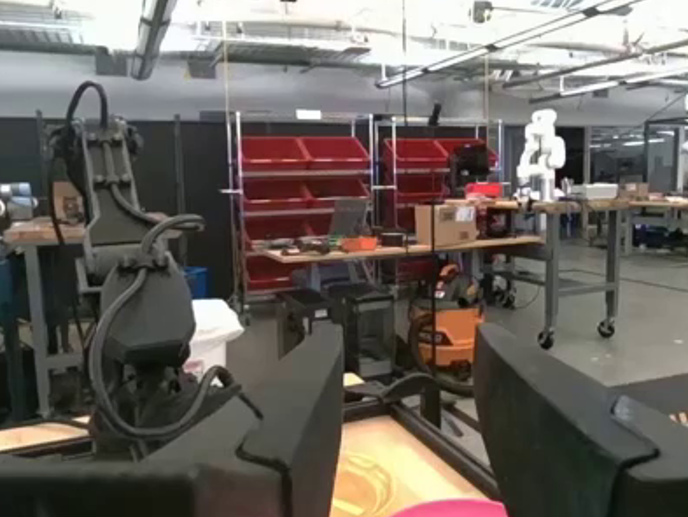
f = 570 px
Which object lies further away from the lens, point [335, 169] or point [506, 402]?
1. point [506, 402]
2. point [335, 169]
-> 2. point [335, 169]
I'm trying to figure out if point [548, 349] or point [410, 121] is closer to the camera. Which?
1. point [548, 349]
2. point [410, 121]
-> 1. point [548, 349]
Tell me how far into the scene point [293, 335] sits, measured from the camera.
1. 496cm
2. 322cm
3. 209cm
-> 2. 322cm
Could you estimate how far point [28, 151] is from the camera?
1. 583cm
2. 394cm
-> 2. 394cm
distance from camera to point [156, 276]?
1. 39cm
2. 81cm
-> 1. 39cm
